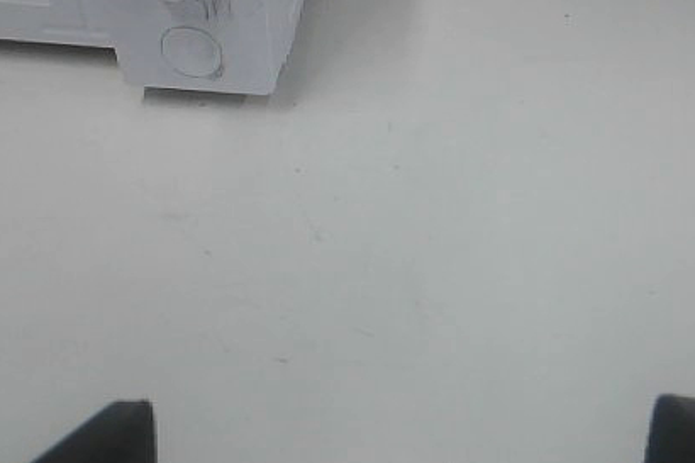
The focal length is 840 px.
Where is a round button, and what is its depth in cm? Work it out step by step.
Location: (192, 51)
Edge pixels: (161, 52), (221, 52)
Span in the image = 221 − 161 = 60 px
Physical span ≈ 3.5 cm
Distance = focal length × physical span ÷ span in the image = 840 × 3.5 ÷ 60 = 49.0 cm
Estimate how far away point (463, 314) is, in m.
0.44
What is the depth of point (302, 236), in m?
0.47
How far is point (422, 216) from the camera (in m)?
0.48
